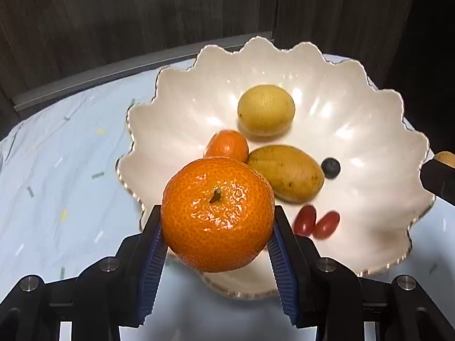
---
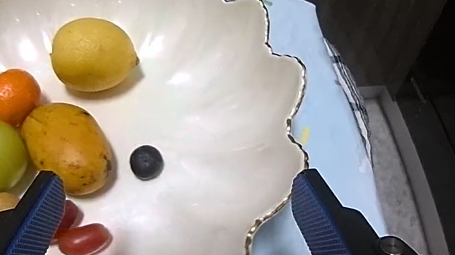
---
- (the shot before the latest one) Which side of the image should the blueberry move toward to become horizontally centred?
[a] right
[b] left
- [b] left
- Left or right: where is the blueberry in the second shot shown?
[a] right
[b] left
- [b] left
